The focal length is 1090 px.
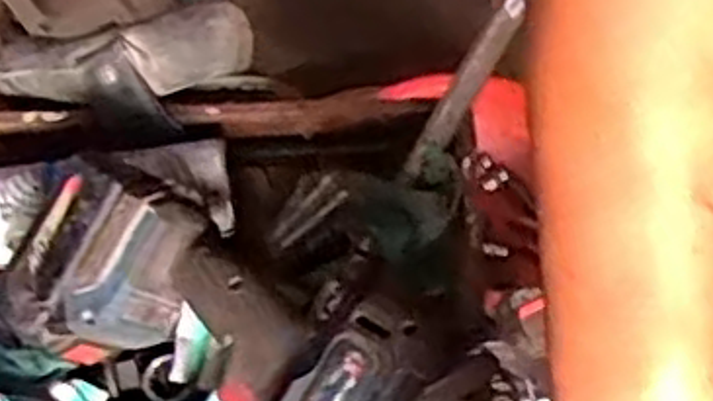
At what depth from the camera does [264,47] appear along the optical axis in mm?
2087

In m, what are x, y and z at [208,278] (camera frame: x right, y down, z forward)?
(-0.081, 0.043, 0.607)

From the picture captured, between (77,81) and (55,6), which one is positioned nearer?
(77,81)

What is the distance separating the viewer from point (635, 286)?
365mm

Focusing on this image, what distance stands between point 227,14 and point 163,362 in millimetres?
234

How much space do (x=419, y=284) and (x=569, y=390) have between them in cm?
28.7

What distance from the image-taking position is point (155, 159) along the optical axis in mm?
701

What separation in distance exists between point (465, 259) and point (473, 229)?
0.82 inches

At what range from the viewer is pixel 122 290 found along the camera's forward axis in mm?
613

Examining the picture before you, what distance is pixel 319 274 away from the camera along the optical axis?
27.50 inches

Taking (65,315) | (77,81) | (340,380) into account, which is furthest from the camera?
(77,81)

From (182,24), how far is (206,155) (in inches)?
3.53

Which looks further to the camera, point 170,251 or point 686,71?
point 170,251

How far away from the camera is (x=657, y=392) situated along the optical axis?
0.365 m

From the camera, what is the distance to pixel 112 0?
155.0 centimetres

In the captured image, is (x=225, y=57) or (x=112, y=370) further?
(x=225, y=57)

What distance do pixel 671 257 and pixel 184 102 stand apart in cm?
46.2

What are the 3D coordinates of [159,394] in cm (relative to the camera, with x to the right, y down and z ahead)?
(-11.9, 11.8, 67.5)

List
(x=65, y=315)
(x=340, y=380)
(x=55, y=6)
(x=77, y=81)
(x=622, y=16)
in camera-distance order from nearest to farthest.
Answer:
(x=622, y=16) → (x=340, y=380) → (x=65, y=315) → (x=77, y=81) → (x=55, y=6)

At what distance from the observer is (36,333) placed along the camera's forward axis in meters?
0.617

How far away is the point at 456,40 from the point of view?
2030 millimetres

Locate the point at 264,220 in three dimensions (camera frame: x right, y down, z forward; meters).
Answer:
(-0.064, 0.014, 0.786)

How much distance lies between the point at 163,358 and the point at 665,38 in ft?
1.370
